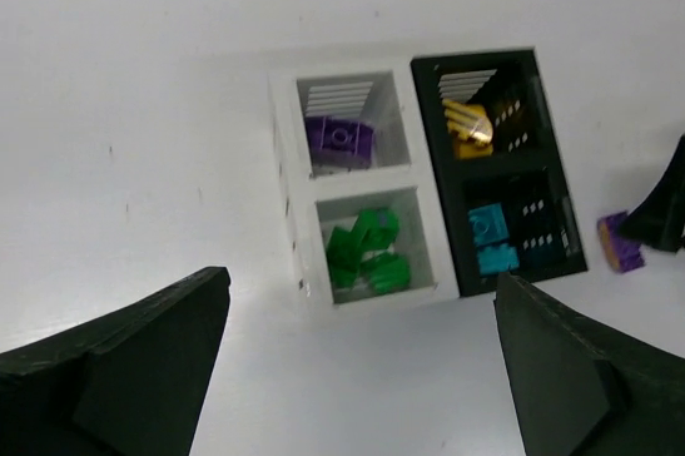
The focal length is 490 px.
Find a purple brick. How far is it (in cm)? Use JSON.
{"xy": [342, 143], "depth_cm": 42.3}
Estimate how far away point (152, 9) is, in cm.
47.2
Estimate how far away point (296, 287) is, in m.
0.459
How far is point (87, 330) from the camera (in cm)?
9.4
